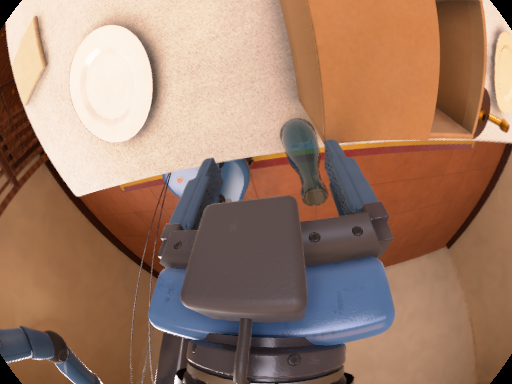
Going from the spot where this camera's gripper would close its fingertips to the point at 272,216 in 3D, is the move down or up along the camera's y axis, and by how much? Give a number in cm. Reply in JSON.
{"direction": "down", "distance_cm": 3.3}

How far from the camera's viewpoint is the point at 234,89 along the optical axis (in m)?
0.266

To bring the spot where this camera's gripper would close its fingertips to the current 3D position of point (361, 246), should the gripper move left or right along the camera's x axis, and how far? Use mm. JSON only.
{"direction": "right", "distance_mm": 27}

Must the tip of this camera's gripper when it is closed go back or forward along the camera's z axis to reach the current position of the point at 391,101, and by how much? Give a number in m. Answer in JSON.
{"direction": "back", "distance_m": 0.047}

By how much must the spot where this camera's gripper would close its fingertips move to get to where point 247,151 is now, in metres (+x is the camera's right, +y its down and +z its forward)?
(-0.029, -0.052, 0.192)

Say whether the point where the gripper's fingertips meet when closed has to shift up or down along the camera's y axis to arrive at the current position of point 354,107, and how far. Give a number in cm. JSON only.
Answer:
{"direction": "up", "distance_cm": 4.1}

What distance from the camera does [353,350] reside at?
1.690 metres

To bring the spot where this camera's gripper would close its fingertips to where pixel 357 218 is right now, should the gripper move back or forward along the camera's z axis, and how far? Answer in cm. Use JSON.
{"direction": "back", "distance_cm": 8.8}

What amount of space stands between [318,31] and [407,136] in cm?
12.3

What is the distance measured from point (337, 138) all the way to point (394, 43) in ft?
0.327

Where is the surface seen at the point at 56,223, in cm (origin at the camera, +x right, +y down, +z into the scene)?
(-261.0, 41.2, 132.3)

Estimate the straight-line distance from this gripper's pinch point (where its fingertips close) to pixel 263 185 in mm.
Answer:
1238

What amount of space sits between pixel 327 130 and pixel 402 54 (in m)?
0.098

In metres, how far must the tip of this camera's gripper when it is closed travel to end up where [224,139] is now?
0.203

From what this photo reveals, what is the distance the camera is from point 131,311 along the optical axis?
7.295ft

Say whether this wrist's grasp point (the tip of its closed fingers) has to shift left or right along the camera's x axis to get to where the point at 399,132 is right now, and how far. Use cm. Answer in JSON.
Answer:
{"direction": "right", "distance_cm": 12.0}

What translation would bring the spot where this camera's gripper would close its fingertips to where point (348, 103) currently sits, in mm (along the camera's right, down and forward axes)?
(61, -44, -36)

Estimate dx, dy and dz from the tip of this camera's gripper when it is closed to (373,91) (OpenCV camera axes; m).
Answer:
(0.081, -0.053, -0.048)

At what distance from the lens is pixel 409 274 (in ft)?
7.255

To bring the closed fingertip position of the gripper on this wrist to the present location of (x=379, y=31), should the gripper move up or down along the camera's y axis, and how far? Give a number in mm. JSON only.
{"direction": "up", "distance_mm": 90}
